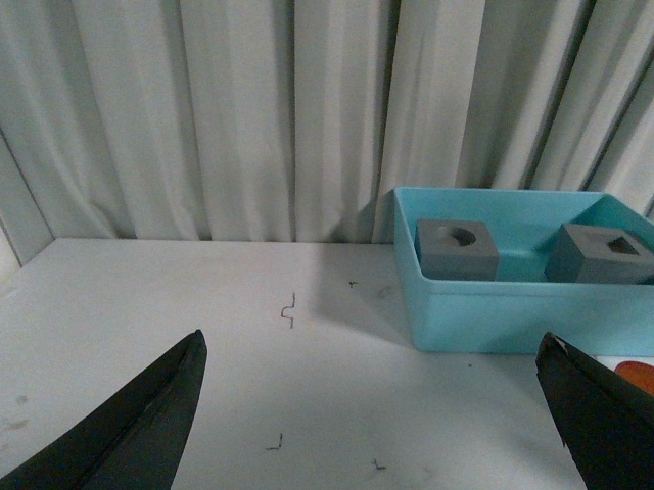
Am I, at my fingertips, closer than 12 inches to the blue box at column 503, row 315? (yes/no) no
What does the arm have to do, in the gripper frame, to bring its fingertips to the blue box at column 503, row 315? right 6.9 inches, down 7.8 inches, forward 9.9 inches
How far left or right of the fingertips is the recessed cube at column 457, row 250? right 5.8 inches
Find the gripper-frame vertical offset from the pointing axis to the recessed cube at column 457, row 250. down 6.8 inches
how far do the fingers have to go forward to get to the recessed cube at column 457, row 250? ~13.4 inches
